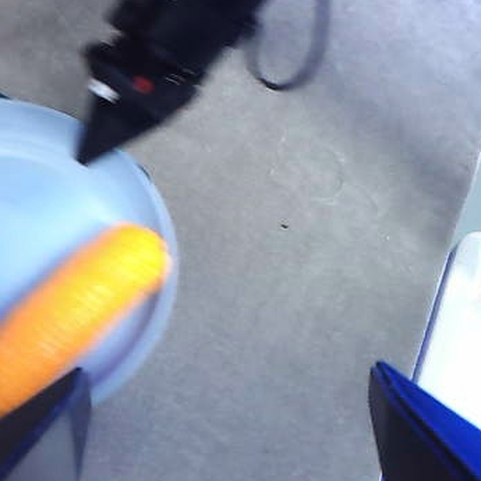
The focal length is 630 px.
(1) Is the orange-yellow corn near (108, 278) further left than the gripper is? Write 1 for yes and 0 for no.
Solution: 1
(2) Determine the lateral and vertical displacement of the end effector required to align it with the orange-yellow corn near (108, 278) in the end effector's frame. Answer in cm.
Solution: 7.5 cm to the left, 8.7 cm down.
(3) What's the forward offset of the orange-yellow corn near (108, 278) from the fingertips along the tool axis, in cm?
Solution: About 23.6 cm.
